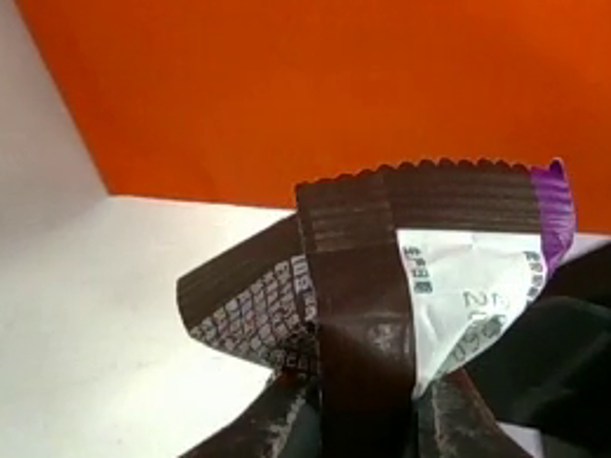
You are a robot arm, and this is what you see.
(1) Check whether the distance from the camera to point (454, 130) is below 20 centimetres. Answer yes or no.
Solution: No.
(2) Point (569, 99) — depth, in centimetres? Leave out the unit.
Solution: 25.7
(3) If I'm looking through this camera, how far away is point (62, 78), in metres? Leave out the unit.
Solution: 0.357
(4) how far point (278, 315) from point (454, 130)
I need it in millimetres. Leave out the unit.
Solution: 175
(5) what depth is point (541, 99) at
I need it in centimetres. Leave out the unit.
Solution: 26.3
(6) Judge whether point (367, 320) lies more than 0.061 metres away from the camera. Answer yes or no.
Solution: Yes.
